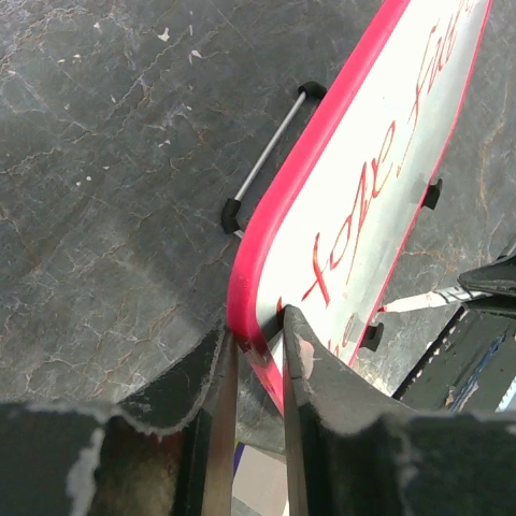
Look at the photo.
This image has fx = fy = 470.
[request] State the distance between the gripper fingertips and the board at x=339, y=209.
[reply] ~4.6 cm
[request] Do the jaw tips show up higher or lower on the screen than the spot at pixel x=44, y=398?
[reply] higher
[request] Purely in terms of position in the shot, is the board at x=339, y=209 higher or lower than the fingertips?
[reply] higher
